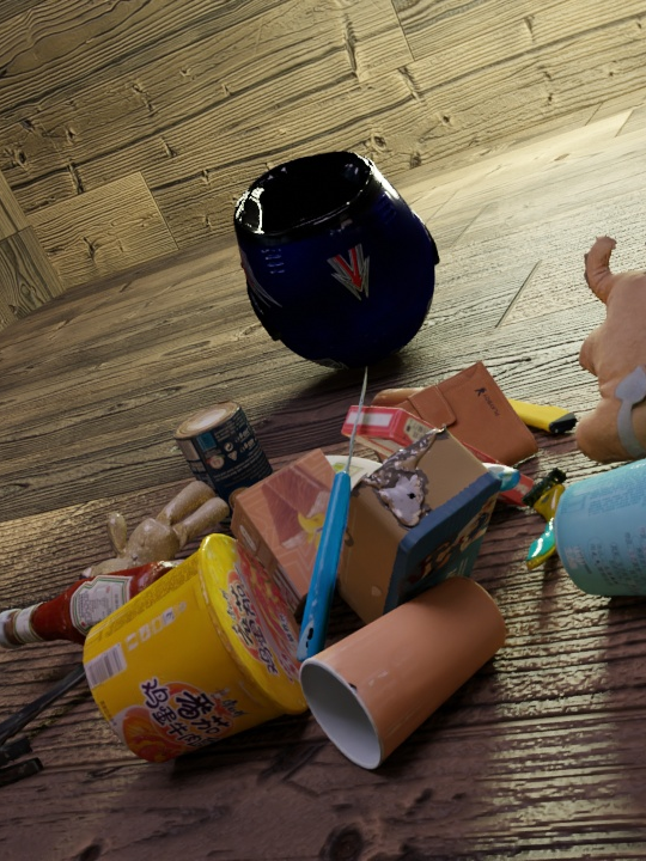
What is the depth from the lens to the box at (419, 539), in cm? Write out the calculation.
Edge pixels: (338, 573), (500, 481)
Actual size across the view ≈ 12.8 cm
Size in pixels = √((500 - 338)² + (573 - 481)²) = 186 px
Focal length ≈ 1100 px
Distance = focal length · actual size / size in pixels = 1100 · 12.8 / 186 = 75.7 cm
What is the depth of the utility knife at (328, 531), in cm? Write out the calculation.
Edge pixels: (365, 369), (306, 659)
Actual size across the view ≈ 22.1 cm
Size in pixels = √((365 - 306)² + (659 - 369)²) = 296 px
Distance = focal length · actual size / size in pixels = 1100 · 22.1 / 296 = 82.1 cm
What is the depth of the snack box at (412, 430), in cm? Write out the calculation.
Edge pixels: (348, 415), (530, 486)
Actual size across the view ≈ 16.1 cm
Size in pixels = √((530 - 348)² + (486 - 415)²) = 195 px
Distance = focal length · actual size / size in pixels = 1100 · 16.1 / 195 = 90.8 cm
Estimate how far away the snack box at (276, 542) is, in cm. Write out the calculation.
Edge pixels: (323, 454), (287, 608)
Actual size across the view ≈ 12.6 cm
Size in pixels = √((323 - 287)² + (608 - 454)²) = 158 px
Distance = focal length · actual size / size in pixels = 1100 · 12.6 / 158 = 87.7 cm
